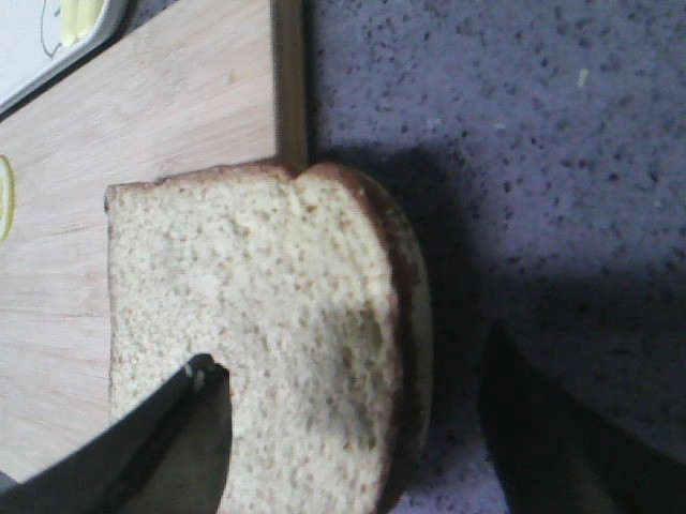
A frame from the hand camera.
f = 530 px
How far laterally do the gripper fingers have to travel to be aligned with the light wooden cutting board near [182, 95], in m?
left 0.07
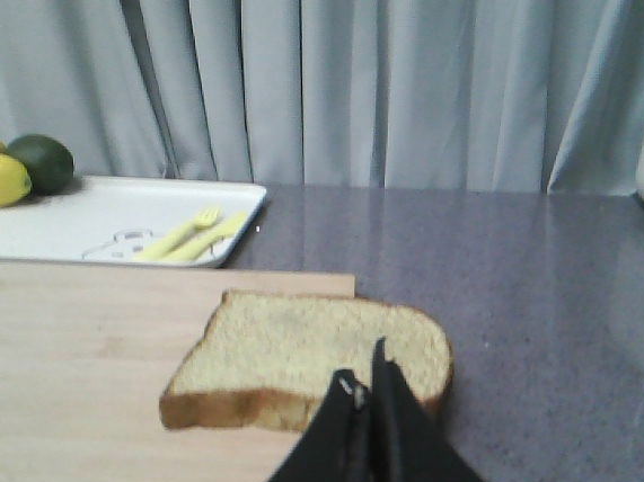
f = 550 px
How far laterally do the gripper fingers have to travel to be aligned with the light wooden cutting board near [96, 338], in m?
left 0.16
